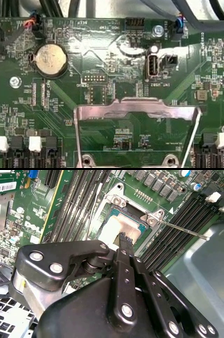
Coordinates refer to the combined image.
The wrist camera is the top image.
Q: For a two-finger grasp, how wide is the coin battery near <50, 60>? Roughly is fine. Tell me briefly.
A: Close to 2 centimetres.
